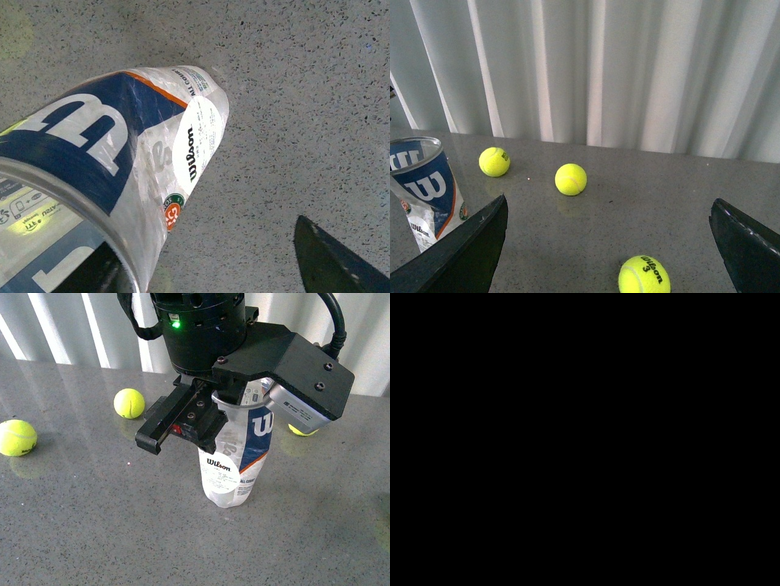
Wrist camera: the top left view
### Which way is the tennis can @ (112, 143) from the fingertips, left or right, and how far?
3.1 centimeters left

